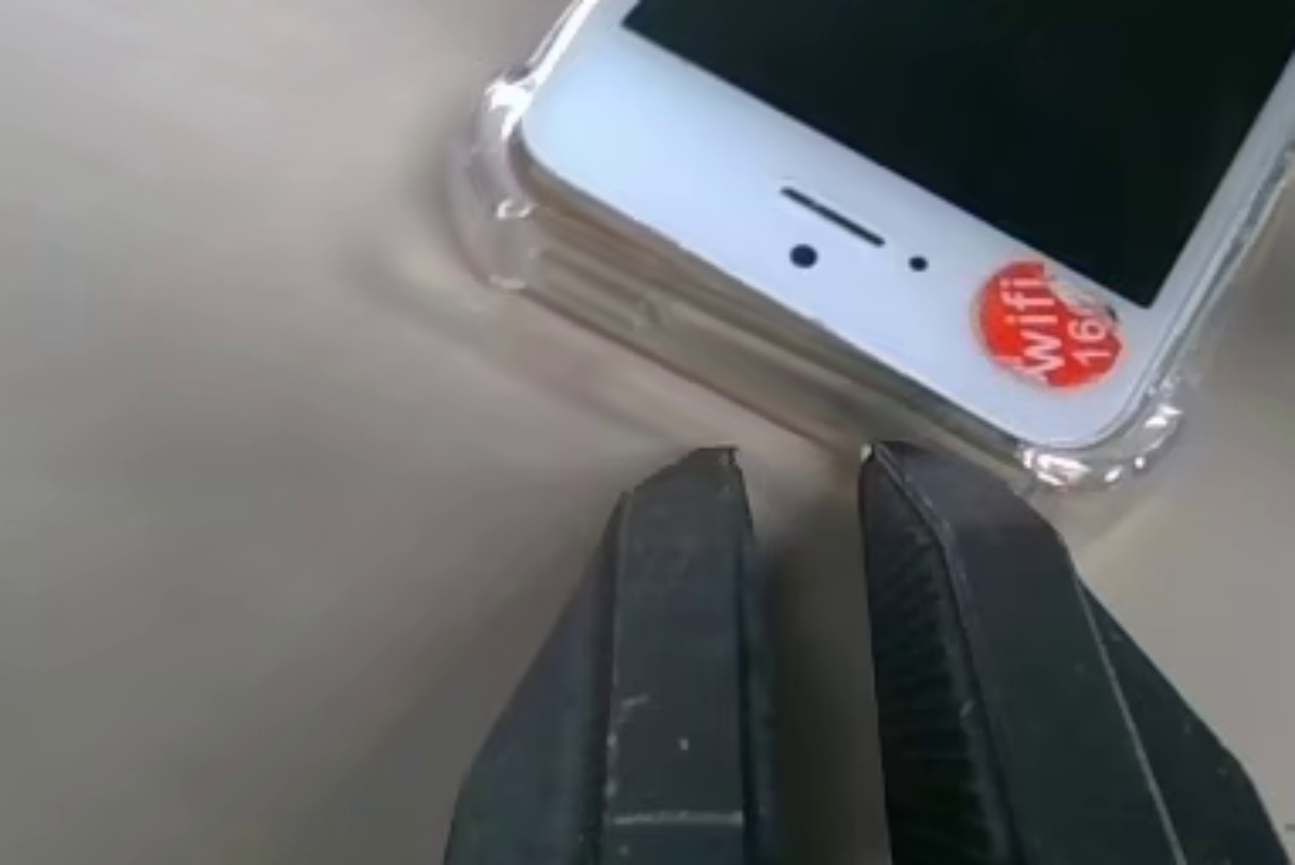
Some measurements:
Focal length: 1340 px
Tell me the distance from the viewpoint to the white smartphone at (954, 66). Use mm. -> Approx. 114 mm
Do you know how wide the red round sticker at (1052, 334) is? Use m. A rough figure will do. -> Approx. 0.01 m
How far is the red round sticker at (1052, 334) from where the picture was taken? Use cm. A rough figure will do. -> Approx. 10 cm
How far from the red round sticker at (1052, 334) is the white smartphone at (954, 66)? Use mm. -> Approx. 27 mm
